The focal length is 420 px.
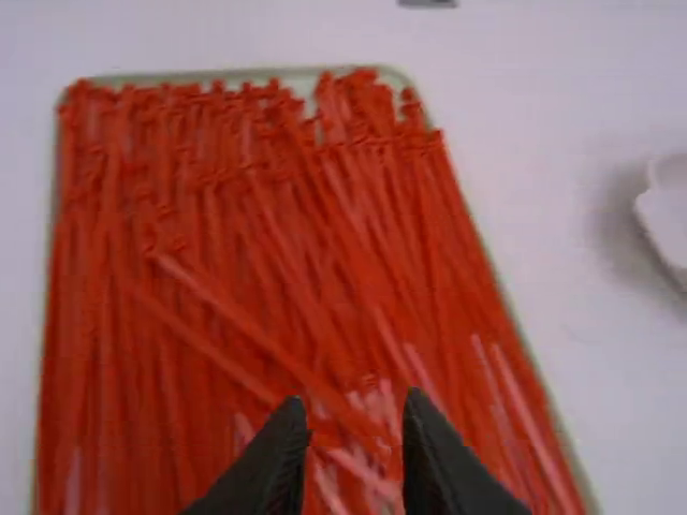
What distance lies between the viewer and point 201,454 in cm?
19.8

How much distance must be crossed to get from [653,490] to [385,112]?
30.0cm

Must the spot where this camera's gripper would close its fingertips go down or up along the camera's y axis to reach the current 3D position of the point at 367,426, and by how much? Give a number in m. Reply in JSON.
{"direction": "down", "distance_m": 0.050}

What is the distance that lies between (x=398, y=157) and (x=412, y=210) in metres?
0.045

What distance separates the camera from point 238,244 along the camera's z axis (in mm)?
253

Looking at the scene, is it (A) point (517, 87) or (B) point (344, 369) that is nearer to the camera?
(B) point (344, 369)

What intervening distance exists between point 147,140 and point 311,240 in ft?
0.426

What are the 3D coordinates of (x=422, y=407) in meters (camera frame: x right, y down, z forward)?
(0.014, 0.029, 0.083)

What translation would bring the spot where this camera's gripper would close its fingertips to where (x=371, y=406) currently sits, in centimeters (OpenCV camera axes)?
(1.0, 4.2, 12.6)

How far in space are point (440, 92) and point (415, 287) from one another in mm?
194

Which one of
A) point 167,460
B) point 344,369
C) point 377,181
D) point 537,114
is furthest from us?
point 537,114

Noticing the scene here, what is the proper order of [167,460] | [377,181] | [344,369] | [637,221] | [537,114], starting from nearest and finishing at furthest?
[167,460] < [344,369] < [377,181] < [637,221] < [537,114]

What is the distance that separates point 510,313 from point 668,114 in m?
0.297

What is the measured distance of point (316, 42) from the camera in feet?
1.198

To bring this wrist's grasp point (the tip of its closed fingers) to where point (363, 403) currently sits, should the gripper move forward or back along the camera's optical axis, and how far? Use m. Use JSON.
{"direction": "forward", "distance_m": 0.126}

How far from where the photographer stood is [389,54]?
1.227 feet

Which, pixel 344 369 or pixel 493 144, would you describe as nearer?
pixel 344 369

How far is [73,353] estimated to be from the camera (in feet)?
0.679

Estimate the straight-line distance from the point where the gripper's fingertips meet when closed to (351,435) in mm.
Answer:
130

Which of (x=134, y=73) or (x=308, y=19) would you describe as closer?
(x=134, y=73)

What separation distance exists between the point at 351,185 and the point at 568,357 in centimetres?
17.9

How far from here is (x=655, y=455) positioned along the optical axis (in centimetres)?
24.5

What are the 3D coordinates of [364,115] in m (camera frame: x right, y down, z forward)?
(0.009, -0.111, 0.319)

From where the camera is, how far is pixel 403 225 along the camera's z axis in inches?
10.89

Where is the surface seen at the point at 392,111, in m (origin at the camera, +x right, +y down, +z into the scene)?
(0.031, -0.118, 0.327)

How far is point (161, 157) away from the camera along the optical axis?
10.57 inches

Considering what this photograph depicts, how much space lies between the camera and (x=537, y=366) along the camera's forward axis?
0.259m
